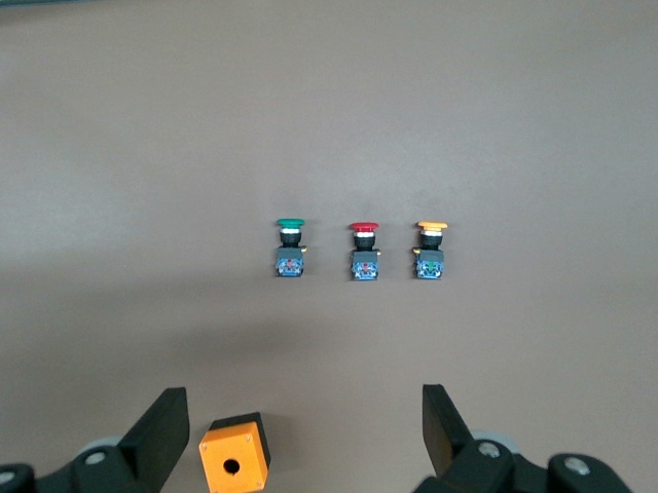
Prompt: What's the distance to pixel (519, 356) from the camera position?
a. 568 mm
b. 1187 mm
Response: a. 568 mm

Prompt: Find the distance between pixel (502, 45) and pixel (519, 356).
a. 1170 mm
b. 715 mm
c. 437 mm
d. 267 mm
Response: c. 437 mm

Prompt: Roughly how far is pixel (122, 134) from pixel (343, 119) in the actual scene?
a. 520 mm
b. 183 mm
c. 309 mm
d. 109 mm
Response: c. 309 mm

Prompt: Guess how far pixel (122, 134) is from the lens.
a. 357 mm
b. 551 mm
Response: b. 551 mm

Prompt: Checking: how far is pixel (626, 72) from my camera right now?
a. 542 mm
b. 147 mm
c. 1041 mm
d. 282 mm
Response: a. 542 mm

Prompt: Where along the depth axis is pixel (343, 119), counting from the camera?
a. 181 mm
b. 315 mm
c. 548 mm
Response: c. 548 mm

